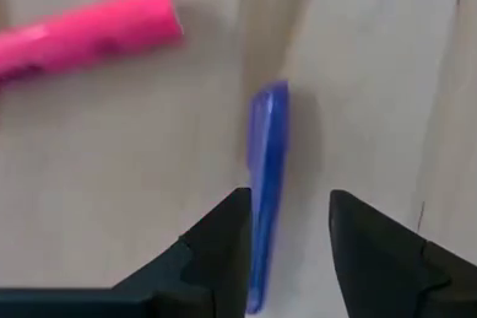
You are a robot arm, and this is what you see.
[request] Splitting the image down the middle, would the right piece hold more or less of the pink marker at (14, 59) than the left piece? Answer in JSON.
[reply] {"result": "less"}
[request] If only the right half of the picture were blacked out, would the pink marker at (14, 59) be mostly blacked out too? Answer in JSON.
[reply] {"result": "no"}
